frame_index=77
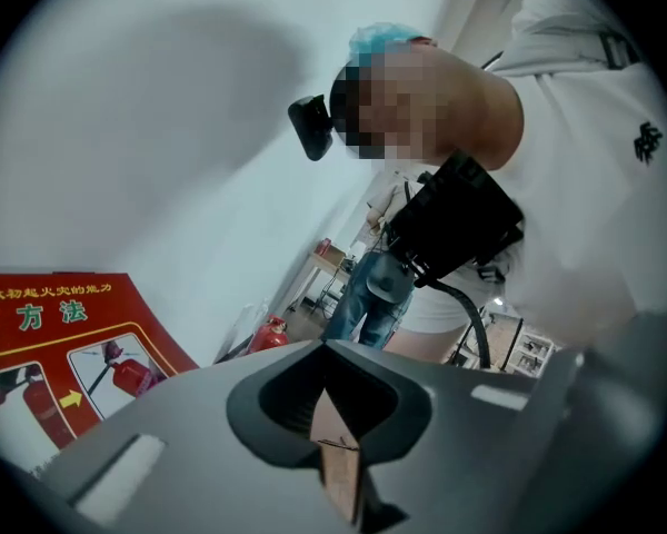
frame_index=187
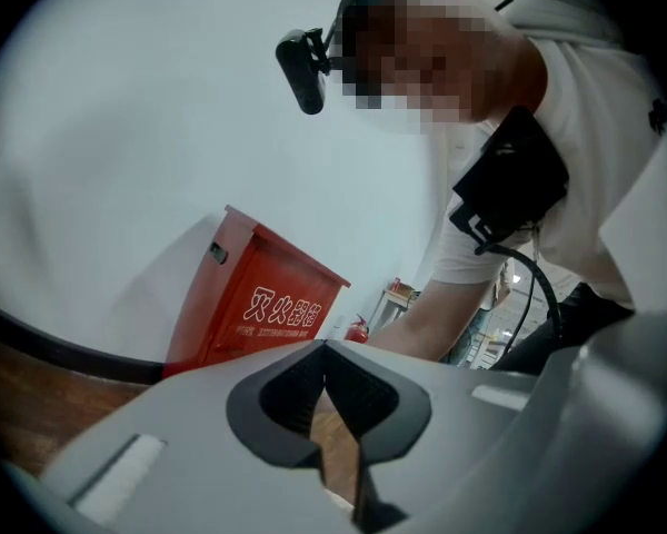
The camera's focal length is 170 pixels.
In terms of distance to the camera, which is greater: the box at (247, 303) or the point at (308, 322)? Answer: The point at (308, 322).
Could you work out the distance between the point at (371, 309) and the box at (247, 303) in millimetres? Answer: 1229 mm.
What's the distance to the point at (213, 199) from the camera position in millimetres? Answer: 310 mm.
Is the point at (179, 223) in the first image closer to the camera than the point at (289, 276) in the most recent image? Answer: Yes.
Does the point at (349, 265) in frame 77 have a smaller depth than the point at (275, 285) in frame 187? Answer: No.
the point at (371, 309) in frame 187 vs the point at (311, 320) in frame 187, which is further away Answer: The point at (371, 309) in frame 187.
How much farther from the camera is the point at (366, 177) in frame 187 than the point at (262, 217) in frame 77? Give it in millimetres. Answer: 311 mm.
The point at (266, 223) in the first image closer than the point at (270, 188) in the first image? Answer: No.
